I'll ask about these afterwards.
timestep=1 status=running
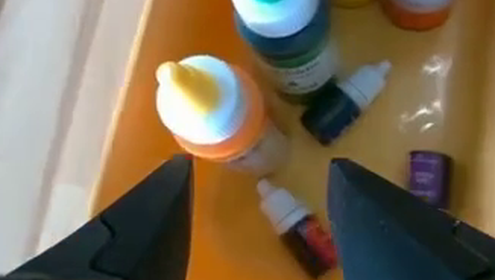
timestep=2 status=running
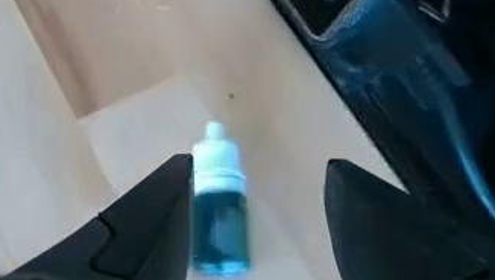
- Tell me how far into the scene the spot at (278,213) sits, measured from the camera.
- 18.2 centimetres
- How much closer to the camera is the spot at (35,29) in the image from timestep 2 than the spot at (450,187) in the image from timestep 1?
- 3.8 centimetres
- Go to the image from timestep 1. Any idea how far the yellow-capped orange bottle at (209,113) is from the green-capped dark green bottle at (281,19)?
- 3.9 centimetres
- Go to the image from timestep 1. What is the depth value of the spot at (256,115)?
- 17.1 centimetres
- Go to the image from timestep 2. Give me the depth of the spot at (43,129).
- 17.1 centimetres
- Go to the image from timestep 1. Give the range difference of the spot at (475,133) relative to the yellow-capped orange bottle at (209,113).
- 7.1 centimetres
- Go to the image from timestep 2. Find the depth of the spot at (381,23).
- 18.5 centimetres
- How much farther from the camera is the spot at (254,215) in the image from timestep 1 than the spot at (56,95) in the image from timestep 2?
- 6.6 centimetres
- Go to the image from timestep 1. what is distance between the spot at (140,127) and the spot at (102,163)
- 2.2 centimetres
